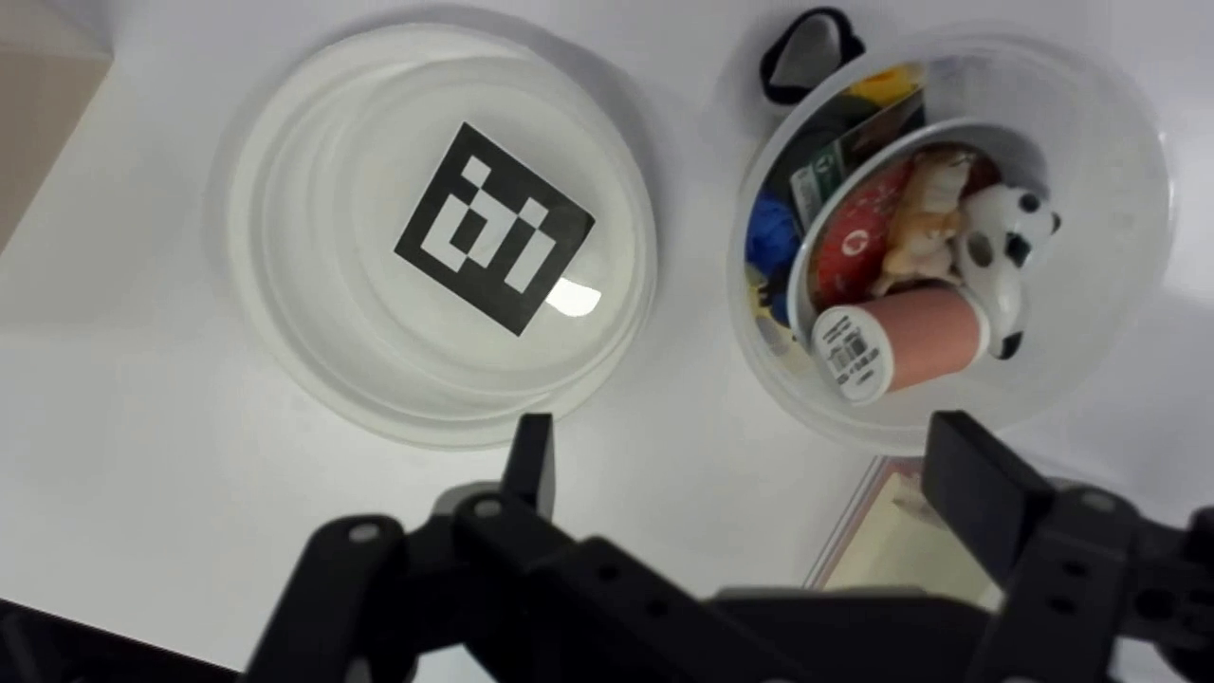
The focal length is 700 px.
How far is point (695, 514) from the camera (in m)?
0.302
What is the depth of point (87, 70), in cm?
22.7
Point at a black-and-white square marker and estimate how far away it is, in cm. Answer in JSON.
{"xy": [493, 227], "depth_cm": 24.3}
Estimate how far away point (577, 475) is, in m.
0.294
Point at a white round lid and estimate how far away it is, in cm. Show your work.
Pixel: (304, 284)
Endpoints: (278, 86), (601, 383)
Size in the image = sqrt((601 - 278)^2 + (383 - 86)^2) = 439 px
Actual size: about 14.7 cm
Distance from the camera = focal length * actual size / size in the image = 700 * 14.7 / 439 = 23.4 cm
